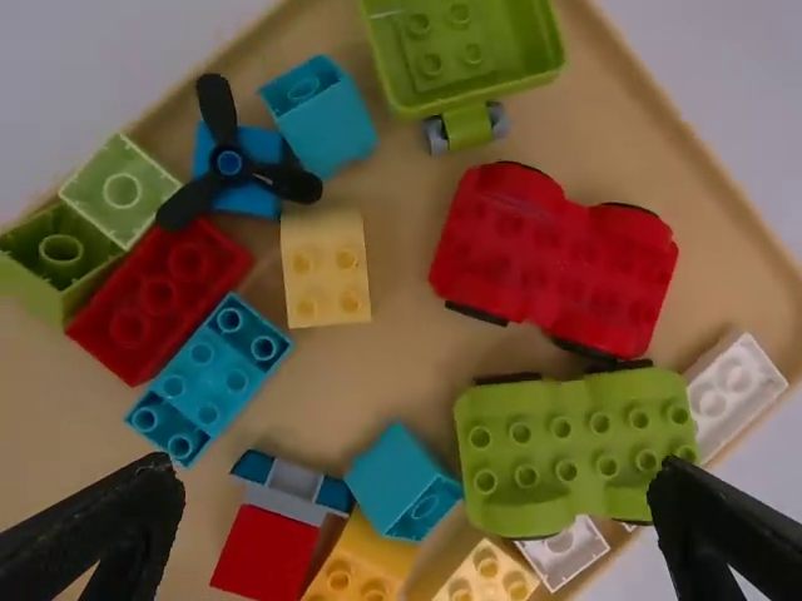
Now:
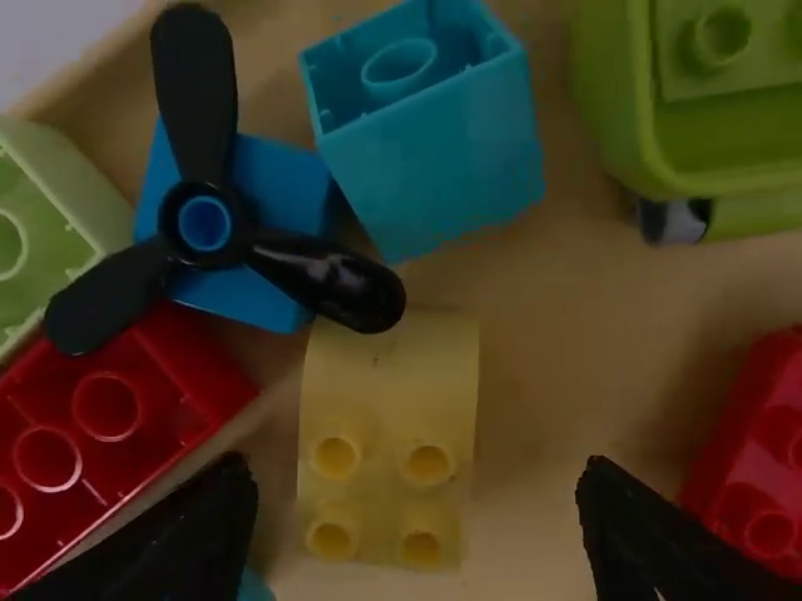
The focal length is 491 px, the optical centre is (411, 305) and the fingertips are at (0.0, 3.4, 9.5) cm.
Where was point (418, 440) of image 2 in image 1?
[339, 250]
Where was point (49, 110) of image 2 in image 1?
[137, 130]
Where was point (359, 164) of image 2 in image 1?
[294, 128]
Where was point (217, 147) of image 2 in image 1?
[230, 130]
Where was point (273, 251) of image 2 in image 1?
[261, 174]
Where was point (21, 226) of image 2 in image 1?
[137, 180]
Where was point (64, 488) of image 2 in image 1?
[166, 313]
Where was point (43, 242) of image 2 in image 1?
[148, 187]
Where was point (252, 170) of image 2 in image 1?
[246, 140]
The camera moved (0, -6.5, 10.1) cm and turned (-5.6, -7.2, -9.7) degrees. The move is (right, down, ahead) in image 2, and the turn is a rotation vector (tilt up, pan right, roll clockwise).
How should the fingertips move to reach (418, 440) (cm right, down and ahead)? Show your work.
In image 1: (339, 250)
Lens distortion: small
Without the rotation = (339, 250) rotated by (5.6, 7.2, 9.7) degrees = (415, 195)
Disparity in y = 195 - 440 = -245 px
Pixels from centre = 195 - 305 = -110 px
Depth = (focal length * move down - pixels from centre * move ahead) / disparity = (491 * (-6.5) - (-110) * 10.1) / (-245) = (-3191.5 - (-1111)) / (-245) = -2080.5 / (-245) = 8.5 cm
Right of the camera = (x - centre x) * depth / focal length = (418 - 411) * 8.5 / 491 = 0.1 cm
Down from the camera = (y - centre y) * depth / focal length = (440 - 305) * 8.5 / 491 = 2.3 cm
From the fingertips = (right, down, depth) - fingertips = (0.1, 2.3, 8.5) - (0.0, 3.4, 9.5) = (0.1, -1.1, -1.0) cm
Would the fingertips close on that exact spot? maybe
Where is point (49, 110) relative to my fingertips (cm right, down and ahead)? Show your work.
In image 1: (137, 130)
Lens distortion: small
Without the rotation = (137, 130) rotated by (5.6, 7.2, 9.7) degrees = (239, 47)
Disparity in x = 239 - 49 = 190 px
Pixels from centre = 239 - 411 = -172 px
Depth = (focal length * move right - pixels from centre * move ahead) / disparity = (491 * 0 - (-172) * 10.1) / 190 = (0 - (-1737.2)) / 190 = 1737.2 / 190 = 9.1 cm
Right of the camera ≈ -6.9 cm
Down from the camera ≈ -3.7 cm
From the fingertips = (right, down, depth) - fingertips = (-6.9, -3.7, 9.1) - (0.0, 3.4, 9.5) = (-6.9, -7.1, -0.4) cm
Would the fingertips close on that exact spot? no
